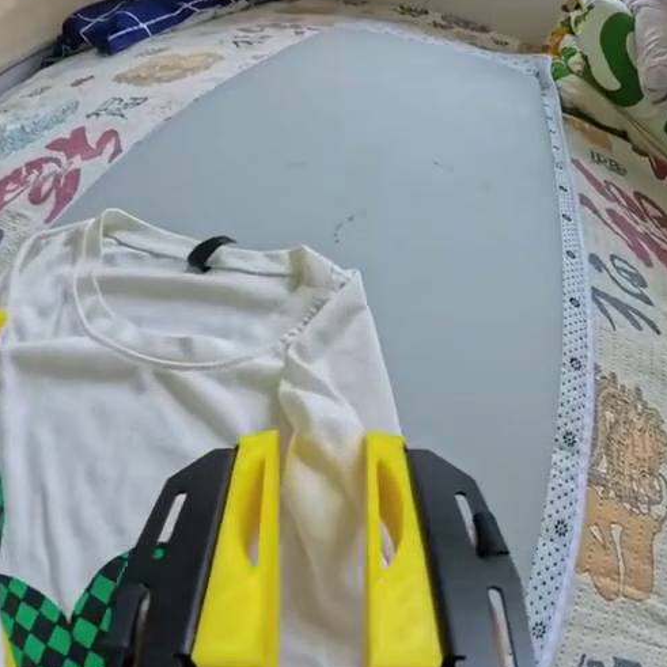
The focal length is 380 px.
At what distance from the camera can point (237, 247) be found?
13.25 inches

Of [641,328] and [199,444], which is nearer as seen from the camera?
[199,444]

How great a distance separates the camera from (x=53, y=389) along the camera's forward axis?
0.253 metres

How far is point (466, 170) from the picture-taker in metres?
0.445

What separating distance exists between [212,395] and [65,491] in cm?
12.6

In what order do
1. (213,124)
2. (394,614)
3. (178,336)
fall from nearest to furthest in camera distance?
1. (394,614)
2. (178,336)
3. (213,124)

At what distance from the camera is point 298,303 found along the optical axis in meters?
0.293

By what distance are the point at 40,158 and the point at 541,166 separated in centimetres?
72.5

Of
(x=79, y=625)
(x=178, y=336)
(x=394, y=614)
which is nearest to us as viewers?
(x=394, y=614)

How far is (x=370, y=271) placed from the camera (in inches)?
13.01

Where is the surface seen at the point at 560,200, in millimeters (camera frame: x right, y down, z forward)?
(284, -186, 447)

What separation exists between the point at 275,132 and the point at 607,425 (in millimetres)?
483

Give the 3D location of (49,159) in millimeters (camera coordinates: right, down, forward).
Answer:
(-412, -295, 475)

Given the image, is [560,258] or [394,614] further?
[560,258]

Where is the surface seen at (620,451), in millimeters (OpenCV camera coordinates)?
(248, 83, 266)

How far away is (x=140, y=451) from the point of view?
229 mm

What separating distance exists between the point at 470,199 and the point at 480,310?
0.530 feet

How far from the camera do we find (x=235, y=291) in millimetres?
300

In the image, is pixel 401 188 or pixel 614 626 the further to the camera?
pixel 401 188

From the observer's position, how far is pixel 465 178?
433mm

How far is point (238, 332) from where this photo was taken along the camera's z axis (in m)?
0.283

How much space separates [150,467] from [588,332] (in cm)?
39.1

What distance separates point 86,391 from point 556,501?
1.179 ft
